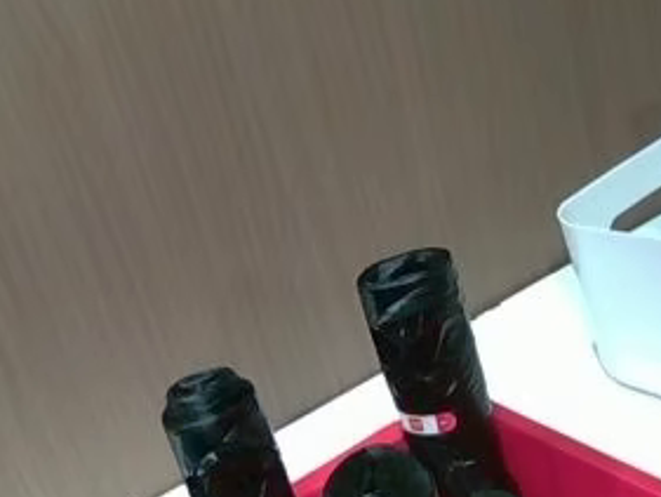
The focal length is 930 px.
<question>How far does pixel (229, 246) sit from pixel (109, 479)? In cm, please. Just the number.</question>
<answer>17.2</answer>
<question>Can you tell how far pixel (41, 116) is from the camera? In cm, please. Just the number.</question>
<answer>53.1</answer>
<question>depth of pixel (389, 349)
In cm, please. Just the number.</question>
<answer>43.4</answer>
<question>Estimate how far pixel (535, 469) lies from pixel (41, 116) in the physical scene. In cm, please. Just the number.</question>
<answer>33.4</answer>
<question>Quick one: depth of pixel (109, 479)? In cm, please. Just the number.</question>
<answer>60.0</answer>
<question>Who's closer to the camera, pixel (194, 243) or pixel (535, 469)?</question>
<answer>pixel (535, 469)</answer>
